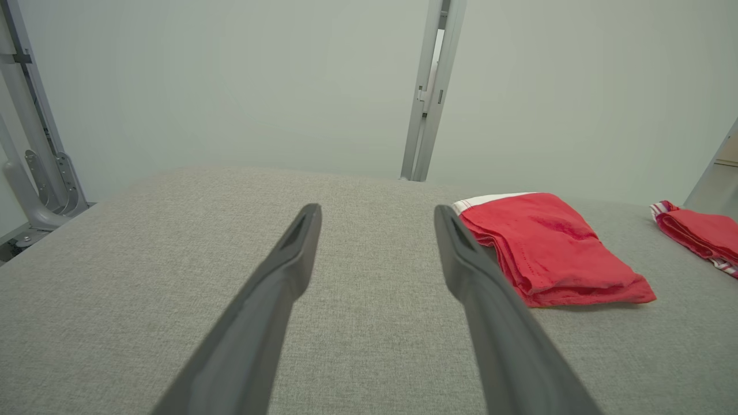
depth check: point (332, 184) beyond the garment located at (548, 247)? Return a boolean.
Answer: true
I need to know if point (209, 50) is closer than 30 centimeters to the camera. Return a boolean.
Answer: false
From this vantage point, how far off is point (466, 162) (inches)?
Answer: About 32.7 inches.
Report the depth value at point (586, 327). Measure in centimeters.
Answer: It's roughly 25.6 centimeters from the lens.
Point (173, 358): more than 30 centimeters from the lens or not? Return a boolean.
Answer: false
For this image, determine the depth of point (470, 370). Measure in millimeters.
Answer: That's 214 millimeters.
